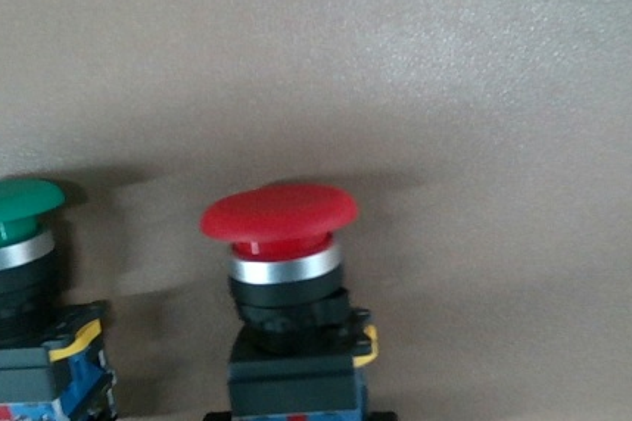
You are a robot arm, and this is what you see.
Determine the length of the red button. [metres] 0.037 metres.
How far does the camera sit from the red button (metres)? 0.135 metres.
